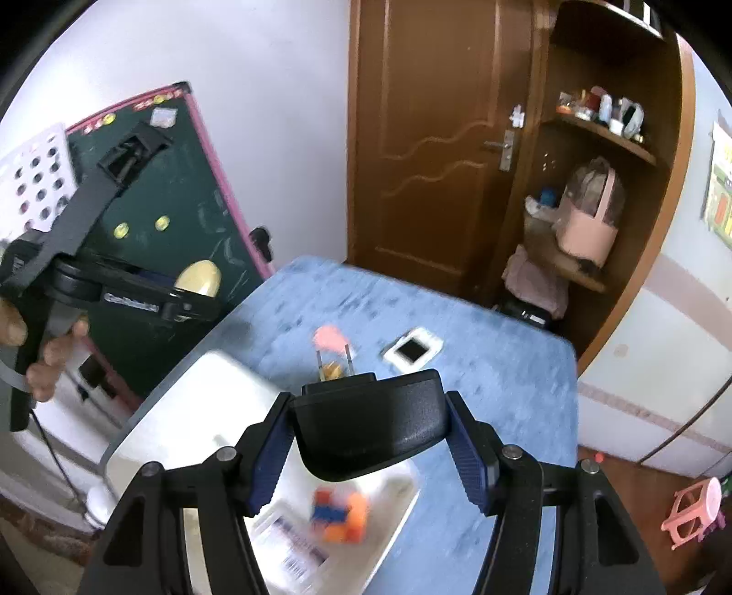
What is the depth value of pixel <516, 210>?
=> 1085 millimetres
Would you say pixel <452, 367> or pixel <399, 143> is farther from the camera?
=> pixel <399, 143>
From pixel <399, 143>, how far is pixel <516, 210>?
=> 634 millimetres
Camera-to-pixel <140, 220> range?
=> 423 millimetres
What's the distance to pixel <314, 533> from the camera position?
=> 214 millimetres
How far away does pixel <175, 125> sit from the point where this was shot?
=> 427 millimetres
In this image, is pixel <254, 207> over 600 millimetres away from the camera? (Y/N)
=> Y
